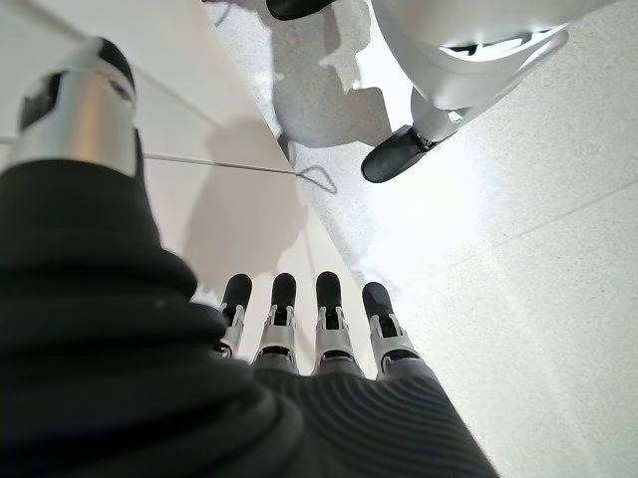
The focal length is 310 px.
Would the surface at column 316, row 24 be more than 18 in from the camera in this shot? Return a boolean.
True
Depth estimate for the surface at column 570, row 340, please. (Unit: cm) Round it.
About 58 cm
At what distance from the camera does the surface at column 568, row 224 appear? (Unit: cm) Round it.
About 56 cm
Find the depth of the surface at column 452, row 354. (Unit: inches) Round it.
About 24 in
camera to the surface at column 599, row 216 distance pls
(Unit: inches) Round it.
About 22 in
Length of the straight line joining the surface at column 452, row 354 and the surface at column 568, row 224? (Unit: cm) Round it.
About 31 cm
